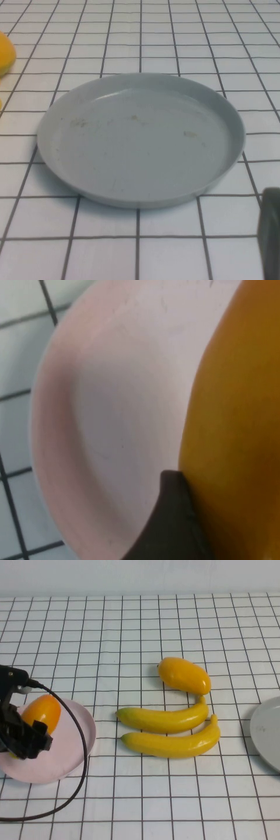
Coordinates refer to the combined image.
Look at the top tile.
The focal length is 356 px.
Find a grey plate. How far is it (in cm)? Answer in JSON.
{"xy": [142, 142], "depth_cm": 35.2}
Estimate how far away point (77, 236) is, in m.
0.271
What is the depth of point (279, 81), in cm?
44.6
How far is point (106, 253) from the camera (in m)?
0.260
